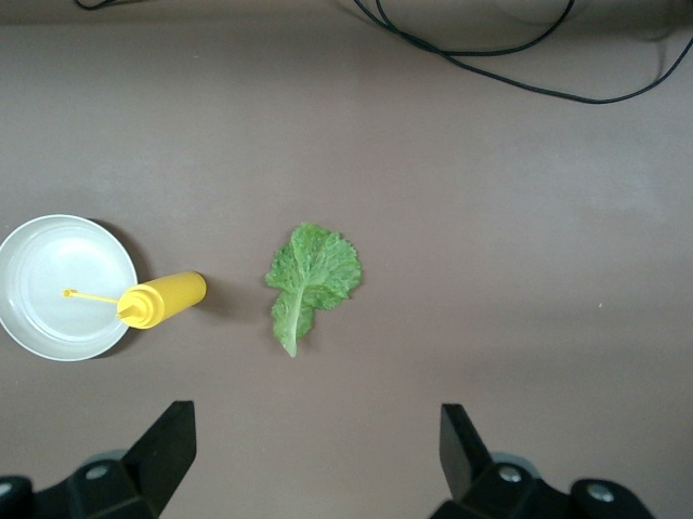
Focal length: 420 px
What's the straight distance from the surface at x=489, y=409 over to the surface at x=436, y=413? Answer: about 0.075 meters
Can you tell if the surface at x=436, y=413 is closer to the camera than the surface at x=527, y=492? Answer: no
Find out if the surface at x=489, y=409 is farther than 0.8 meters from the camera Answer: no
